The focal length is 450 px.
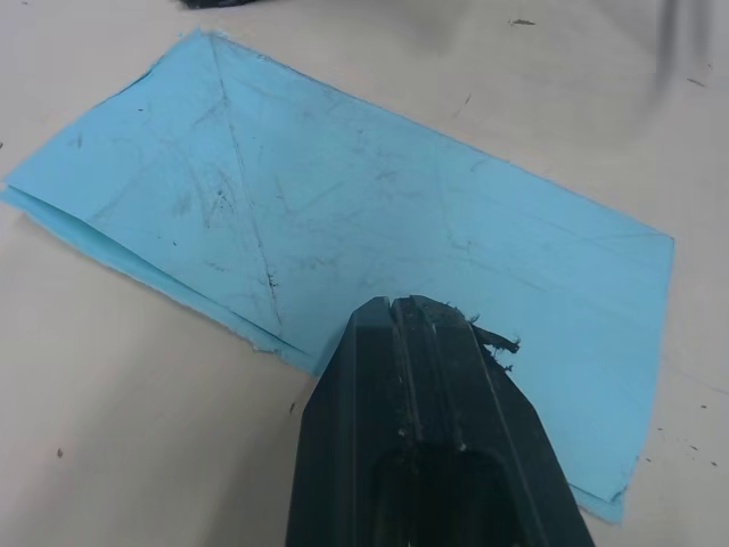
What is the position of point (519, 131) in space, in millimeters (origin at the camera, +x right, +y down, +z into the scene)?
(46, -42, 134)

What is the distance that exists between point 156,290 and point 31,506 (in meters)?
0.045

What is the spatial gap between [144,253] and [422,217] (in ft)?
0.221

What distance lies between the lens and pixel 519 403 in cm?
6.5

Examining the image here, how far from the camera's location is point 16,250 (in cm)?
10.1

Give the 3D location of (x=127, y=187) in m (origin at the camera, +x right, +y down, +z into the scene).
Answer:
(-0.060, -0.021, 0.111)

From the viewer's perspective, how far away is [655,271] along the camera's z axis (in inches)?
4.43

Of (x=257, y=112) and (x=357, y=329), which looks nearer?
(x=357, y=329)

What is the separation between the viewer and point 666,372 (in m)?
0.100

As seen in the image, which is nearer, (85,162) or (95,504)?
(95,504)

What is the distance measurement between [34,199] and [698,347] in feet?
0.525

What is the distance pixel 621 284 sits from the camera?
109 mm

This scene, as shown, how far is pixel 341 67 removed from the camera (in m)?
0.136

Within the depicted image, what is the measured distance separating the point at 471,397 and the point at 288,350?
0.145 feet

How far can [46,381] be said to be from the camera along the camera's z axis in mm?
89

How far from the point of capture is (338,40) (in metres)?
0.142

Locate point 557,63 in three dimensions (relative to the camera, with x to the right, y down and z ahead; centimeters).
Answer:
(6.6, -7.2, 15.2)

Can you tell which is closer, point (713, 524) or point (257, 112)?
point (713, 524)

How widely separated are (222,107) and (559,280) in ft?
0.321

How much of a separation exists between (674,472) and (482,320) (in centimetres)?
4.8

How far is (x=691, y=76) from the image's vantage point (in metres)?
0.157
